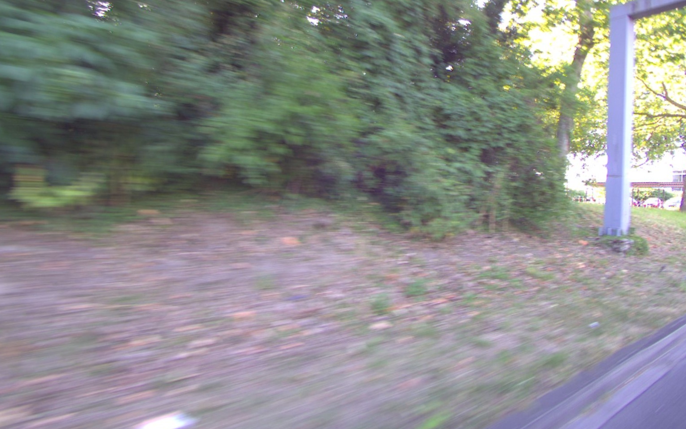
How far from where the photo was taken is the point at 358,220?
23.1 ft

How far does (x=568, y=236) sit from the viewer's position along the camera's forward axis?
33.9 feet

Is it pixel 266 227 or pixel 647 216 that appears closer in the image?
pixel 266 227

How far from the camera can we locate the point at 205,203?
5881 millimetres

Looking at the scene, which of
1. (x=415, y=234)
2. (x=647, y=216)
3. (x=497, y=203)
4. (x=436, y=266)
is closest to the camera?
(x=436, y=266)

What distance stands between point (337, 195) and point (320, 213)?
106 cm

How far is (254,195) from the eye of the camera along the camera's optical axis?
21.2 feet

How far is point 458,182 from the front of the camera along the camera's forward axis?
8.91 m

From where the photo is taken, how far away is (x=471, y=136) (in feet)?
30.3

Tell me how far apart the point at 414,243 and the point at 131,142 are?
4.32 meters

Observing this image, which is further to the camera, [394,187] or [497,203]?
[497,203]

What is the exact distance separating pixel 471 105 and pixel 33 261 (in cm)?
795

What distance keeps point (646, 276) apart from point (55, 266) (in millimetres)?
8705

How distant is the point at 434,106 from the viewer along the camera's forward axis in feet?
31.0

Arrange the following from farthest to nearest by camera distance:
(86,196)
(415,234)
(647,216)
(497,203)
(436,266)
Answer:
(647,216) → (497,203) → (415,234) → (436,266) → (86,196)

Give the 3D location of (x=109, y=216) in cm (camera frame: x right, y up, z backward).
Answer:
(-263, -2, -510)

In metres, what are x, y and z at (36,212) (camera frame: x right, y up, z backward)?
(-3.20, 0.02, -4.74)

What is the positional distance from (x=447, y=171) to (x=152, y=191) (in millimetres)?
5791

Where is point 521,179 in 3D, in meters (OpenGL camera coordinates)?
(3.85, 0.72, -9.50)

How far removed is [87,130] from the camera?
5359 mm

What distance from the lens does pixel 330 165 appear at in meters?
6.27

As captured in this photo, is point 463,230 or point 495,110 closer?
point 463,230

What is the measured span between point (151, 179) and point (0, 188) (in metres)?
1.76
